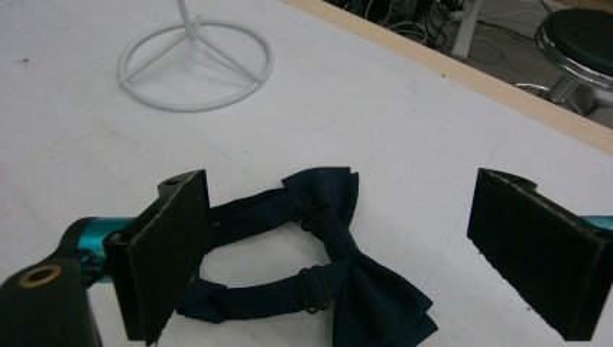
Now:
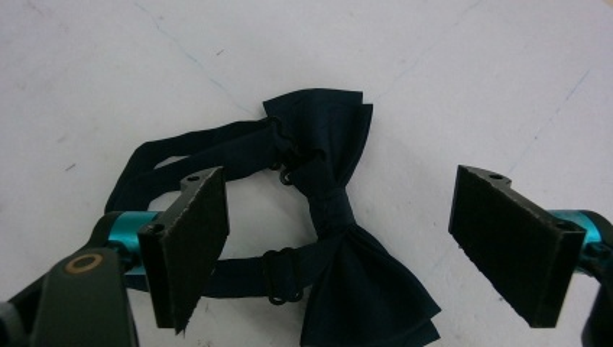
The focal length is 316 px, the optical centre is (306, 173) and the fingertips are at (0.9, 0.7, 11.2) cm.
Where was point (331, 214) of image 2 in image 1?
[341, 245]
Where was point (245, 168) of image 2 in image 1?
[275, 222]
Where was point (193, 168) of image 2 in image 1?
[238, 224]
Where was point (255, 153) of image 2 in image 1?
[282, 210]
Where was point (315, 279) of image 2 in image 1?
[338, 292]
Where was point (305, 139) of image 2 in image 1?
[315, 199]
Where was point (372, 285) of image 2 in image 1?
[379, 292]
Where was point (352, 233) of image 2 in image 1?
[359, 256]
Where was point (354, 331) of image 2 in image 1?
[373, 332]
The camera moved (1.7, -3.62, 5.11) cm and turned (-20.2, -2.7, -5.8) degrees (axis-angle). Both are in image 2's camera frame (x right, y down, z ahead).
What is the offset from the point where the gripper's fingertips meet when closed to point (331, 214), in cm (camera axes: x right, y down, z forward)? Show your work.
Match in image 1: (341, 245)
Lens distortion: small
With the camera's turn undone = (341, 245) rotated by (20.2, 2.7, 5.8) degrees = (354, 136)
Disparity in y = 136 - 214 = -78 px
Pixels from centre = 136 - 173 = -37 px
Depth = (focal length * move down - pixels from centre * move ahead) / disparity = (316 * (-3.62) - (-37) * 5.11) / (-78) = (-1143.92 - (-189.07)) / (-78) = -954.85 / (-78) = 12.2 cm
Right of the camera = (x - centre x) * depth / focal length = (331 - 306) * 12.2 / 316 = 1.0 cm
Down from the camera = (y - centre y) * depth / focal length = (214 - 173) * 12.2 / 316 = 1.6 cm
Offset = (right, down, depth) - fingertips = (1.0, 1.6, 12.2) - (0.9, 0.7, 11.2) = (0.1, 0.9, 1.0) cm
Is that point where the fingertips would close? maybe
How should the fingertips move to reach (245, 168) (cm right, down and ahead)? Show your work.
Match in image 1: (275, 222)
Lens distortion: small
With the camera's turn undone = (275, 222) rotated by (20.2, 2.7, 5.8) degrees = (291, 107)
Disparity in y = 107 - 168 = -61 px
Pixels from centre = 107 - 173 = -66 px
Depth = (focal length * move down - pixels from centre * move ahead) / disparity = (316 * (-3.62) - (-66) * 5.11) / (-61) = (-1143.92 - (-337.26)) / (-61) = -806.66 / (-61) = 13.2 cm
Right of the camera = (x - centre x) * depth / focal length = (245 - 306) * 13.2 / 316 = -2.5 cm
Down from the camera = (y - centre y) * depth / focal length = (168 - 173) * 13.2 / 316 = -0.2 cm
Offset = (right, down, depth) - fingertips = (-2.5, -0.2, 13.2) - (0.9, 0.7, 11.2) = (-3.4, -0.9, 2.0) cm
Is that point where the fingertips would close? no
